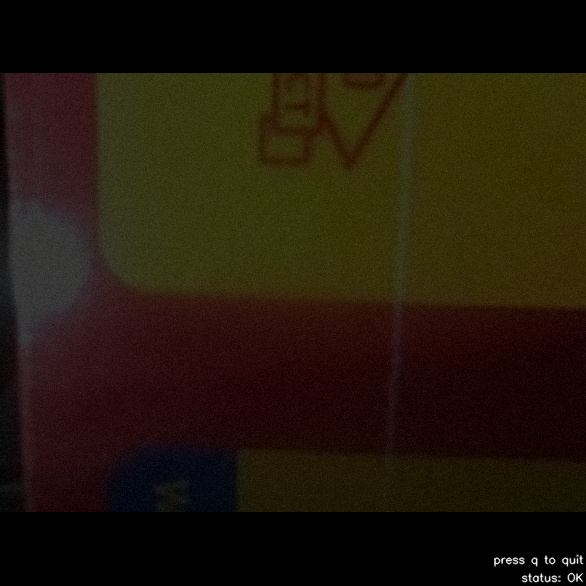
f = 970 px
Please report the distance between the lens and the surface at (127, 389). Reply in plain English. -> Measured from the camera, the surface at (127, 389) is 6.8 cm away.
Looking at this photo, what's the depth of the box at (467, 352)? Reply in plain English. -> Seen from the camera, the box at (467, 352) lies at a depth of 6.6 cm.
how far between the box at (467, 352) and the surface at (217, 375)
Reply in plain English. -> A string stretched from the box at (467, 352) to the surface at (217, 375) would measure 1.7 cm.
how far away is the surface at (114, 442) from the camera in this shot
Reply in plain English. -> The depth at the surface at (114, 442) is 6.9 cm.
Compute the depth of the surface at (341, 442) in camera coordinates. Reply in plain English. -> Measured from the camera, the surface at (341, 442) is 6.8 cm away.
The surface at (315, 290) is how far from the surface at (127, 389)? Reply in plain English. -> The 3D distance between the surface at (127, 389) and the surface at (315, 290) comes to 1.5 cm.
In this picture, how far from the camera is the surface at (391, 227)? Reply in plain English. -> From the lens, the surface at (391, 227) is about 6.5 cm away.
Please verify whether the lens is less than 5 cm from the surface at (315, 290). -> Nope.
